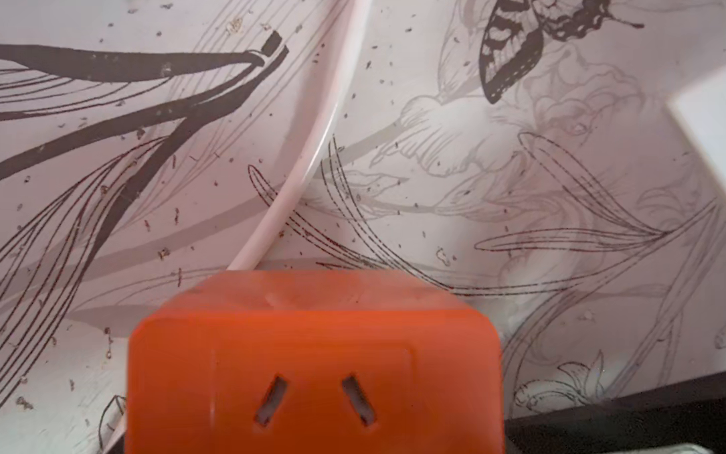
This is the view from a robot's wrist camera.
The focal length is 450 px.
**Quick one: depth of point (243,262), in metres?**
0.153 m.

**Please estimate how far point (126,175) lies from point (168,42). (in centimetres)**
4.6 cm.

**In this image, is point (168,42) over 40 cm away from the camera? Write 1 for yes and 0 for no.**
0

